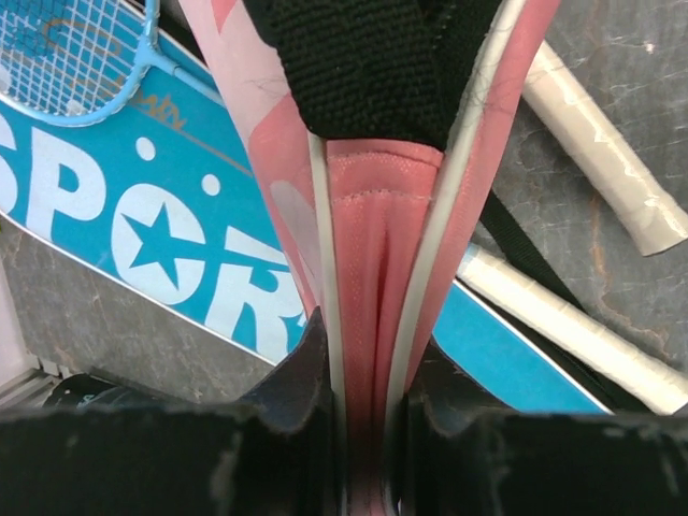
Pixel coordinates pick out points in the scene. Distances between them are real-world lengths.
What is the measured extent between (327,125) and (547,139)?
0.234 meters

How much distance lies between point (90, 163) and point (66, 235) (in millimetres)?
78

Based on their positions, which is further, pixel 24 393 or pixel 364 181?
pixel 24 393

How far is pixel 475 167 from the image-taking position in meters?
0.071

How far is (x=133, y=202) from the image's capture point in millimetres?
389

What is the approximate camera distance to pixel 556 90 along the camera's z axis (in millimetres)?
234

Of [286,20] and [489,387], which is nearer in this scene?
[286,20]

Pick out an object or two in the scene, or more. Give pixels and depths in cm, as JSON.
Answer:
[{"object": "pink fabric", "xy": [380, 215], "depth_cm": 7.2}]

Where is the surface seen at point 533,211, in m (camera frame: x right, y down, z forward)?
(0.118, -0.029, 0.281)

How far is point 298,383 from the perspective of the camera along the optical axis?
0.285 ft

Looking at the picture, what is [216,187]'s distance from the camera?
13.85 inches

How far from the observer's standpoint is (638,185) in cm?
23.1

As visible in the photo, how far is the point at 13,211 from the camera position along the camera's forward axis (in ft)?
1.432

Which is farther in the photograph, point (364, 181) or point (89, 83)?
point (89, 83)

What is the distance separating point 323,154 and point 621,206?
0.226 meters

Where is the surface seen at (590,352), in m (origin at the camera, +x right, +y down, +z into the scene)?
(0.154, 0.059, 0.277)

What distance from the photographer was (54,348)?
0.532 metres

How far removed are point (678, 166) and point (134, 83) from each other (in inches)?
13.80
